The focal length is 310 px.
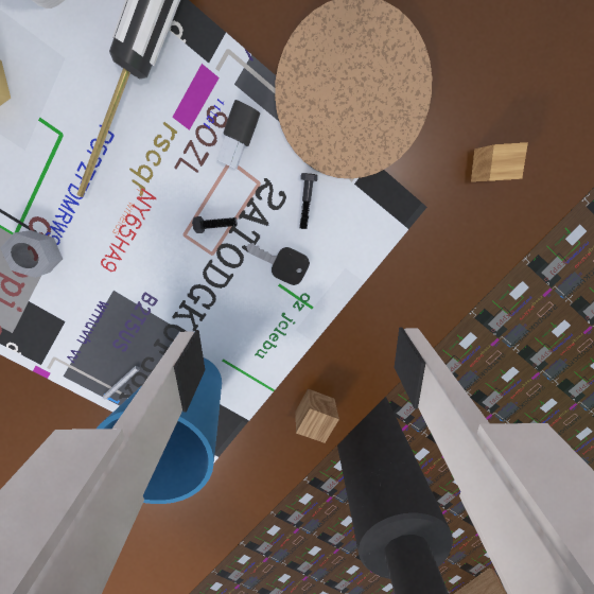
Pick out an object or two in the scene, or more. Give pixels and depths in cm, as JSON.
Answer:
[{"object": "bolt", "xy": [307, 197], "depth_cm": 19.8}, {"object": "plug", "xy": [238, 133], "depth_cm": 18.1}, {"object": "key", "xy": [283, 263], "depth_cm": 21.6}, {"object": "coaster", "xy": [353, 87], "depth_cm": 18.3}, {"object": "screwdriver", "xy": [134, 55], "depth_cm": 16.2}, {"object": "block", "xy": [316, 416], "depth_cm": 23.5}]

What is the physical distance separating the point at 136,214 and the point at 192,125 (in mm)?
68

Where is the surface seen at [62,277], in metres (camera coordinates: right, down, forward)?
(-0.165, -0.014, 0.218)

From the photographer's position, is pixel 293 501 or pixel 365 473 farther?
pixel 293 501

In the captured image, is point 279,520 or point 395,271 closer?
point 395,271

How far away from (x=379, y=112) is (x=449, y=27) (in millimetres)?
60

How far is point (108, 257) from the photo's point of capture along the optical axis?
8.44 inches

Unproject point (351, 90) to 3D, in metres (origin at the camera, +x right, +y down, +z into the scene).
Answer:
(0.032, -0.122, 0.183)

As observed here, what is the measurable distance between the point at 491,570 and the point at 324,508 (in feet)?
3.030

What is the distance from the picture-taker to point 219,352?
24.1cm

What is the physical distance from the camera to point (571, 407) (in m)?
1.215

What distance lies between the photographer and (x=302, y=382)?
0.254 meters

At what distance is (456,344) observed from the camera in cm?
110.8

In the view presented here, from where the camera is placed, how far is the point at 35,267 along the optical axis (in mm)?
201

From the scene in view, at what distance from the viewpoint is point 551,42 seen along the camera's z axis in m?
0.184

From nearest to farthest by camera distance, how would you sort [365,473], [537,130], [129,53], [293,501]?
[129,53]
[537,130]
[365,473]
[293,501]

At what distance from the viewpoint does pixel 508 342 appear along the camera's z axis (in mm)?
1112

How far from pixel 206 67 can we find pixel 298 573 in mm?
1952
